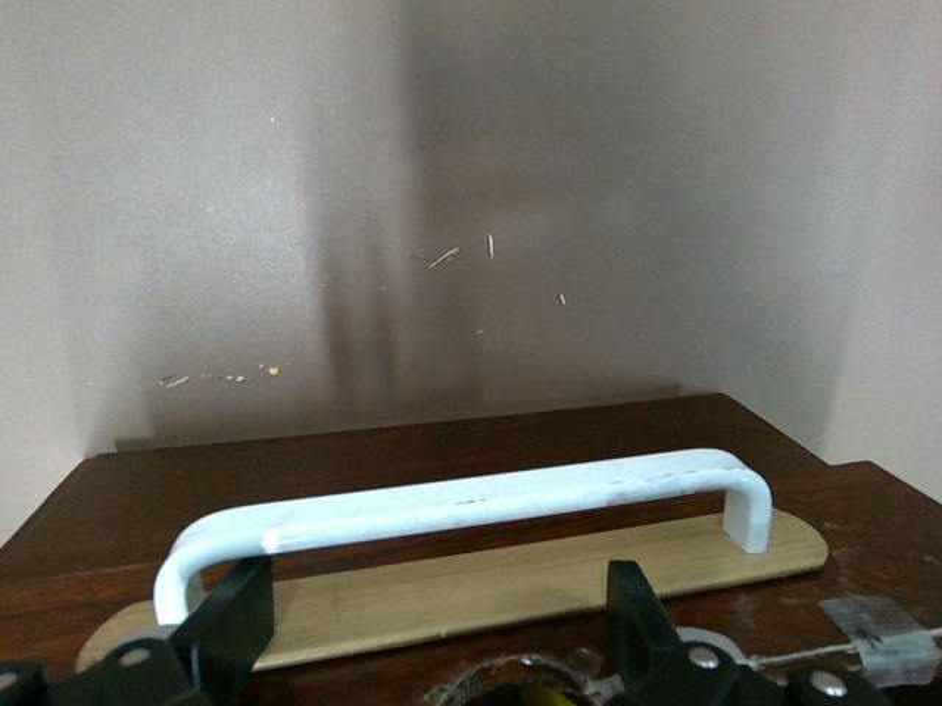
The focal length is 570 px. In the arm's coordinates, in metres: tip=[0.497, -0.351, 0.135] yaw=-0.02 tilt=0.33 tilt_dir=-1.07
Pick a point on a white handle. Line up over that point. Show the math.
White handle: pixel (328, 521)
Spot straight below the gripper: (439, 574)
Gap right in the picture ≈ -0.028 m
Gap up in the picture ≈ 0.028 m
Picture right, in the arm's axes = (cos(yaw), sin(yaw)) = (cos(-0.02), sin(-0.02)) = (1.000, -0.020)
Picture up, in the arm's axes = (-sin(yaw), cos(yaw)) = (0.020, 1.000)
Move = gap right · picture right + gap up · picture up = -0.028 · (1.000, -0.020) + 0.028 · (0.020, 1.000) = (-0.027, 0.029) m
Target = tip + move = (0.497, -0.351) + (-0.027, 0.029) = (0.470, -0.322) m
Length of the move = √((-0.027)² + 0.029²) = 0.040 m
Lined up to begin with (within 0.02 m)? 0.040 ≥ 0.02, so no
